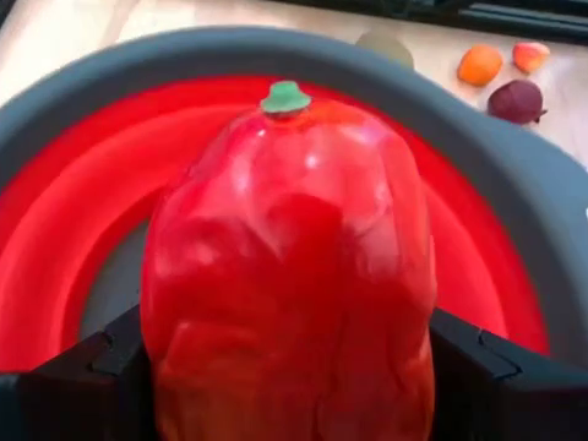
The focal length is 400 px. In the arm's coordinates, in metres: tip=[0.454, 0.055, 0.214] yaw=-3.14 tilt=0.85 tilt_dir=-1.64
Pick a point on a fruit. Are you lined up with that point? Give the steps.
Fruit: pixel (292, 270)
Where the gripper would land if it went straight down: (276, 293)
Offset right in the picture ≈ -0.005 m, ignoring height (the point only appears right of the landing spot because of the viewpoint)
Offset up in the picture ≈ -0.012 m, ignoring height (the point only appears above the landing spot because of the viewpoint)
Picture right, in the arm's axes = (cos(yaw), sin(yaw)) = (cos(-3.14), sin(-3.14)) = (-1.000, -0.002)
Picture up, in the arm's axes = (-sin(yaw), cos(yaw)) = (0.002, -1.000)
Move = offset right · picture right + offset up · picture up = -0.005 · (-1.000, -0.002) + (-0.012) · (0.002, -1.000) = (0.005, 0.012) m
Target = tip + move = (0.454, 0.055) + (0.005, 0.012) = (0.459, 0.067) m
Distance to move = √(0.005² + 0.012²) = 0.013 m
Lined up (within 0.02 m)? 0.013 < 0.02, so yes
